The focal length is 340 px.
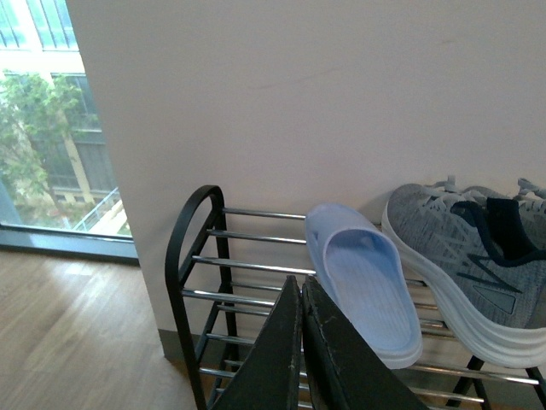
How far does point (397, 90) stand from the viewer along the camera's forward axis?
438 millimetres

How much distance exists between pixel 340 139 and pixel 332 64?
0.10 metres

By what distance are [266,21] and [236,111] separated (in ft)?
0.40

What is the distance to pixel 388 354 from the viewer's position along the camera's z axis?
0.31m

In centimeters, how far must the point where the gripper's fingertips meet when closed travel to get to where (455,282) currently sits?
29.0

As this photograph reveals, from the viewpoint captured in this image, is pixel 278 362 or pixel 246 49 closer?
pixel 278 362

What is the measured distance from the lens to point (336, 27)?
410 mm

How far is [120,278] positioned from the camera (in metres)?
1.15

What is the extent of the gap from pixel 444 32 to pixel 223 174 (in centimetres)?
34.9

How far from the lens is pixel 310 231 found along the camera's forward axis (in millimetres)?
433

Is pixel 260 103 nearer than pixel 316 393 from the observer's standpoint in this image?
No

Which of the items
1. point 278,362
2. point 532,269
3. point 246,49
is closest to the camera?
point 278,362

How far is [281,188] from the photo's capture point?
53.4 cm

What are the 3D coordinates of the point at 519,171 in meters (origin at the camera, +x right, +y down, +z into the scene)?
(0.346, -0.053, 0.472)

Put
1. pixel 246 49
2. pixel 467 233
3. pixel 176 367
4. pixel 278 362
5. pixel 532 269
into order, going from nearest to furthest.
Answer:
pixel 278 362 → pixel 532 269 → pixel 467 233 → pixel 246 49 → pixel 176 367

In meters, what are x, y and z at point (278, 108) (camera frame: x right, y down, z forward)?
(0.007, -0.139, 0.471)

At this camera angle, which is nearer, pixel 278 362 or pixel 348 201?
pixel 278 362

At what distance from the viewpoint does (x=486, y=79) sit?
1.374 ft

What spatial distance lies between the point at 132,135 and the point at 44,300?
0.85 meters

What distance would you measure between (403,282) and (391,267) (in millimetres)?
26

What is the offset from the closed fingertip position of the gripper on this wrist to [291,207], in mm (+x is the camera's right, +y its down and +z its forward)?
(21, -24, 449)

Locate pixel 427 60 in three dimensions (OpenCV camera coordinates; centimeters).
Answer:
(19.1, -18.4, 41.6)

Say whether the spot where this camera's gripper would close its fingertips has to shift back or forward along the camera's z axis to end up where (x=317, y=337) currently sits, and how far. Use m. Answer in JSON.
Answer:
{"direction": "back", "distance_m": 0.024}

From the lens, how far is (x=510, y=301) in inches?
11.14

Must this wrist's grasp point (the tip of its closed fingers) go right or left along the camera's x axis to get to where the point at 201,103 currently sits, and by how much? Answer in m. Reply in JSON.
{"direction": "left", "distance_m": 0.110}

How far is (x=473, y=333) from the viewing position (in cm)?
31.0

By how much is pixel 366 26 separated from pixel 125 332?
3.153ft
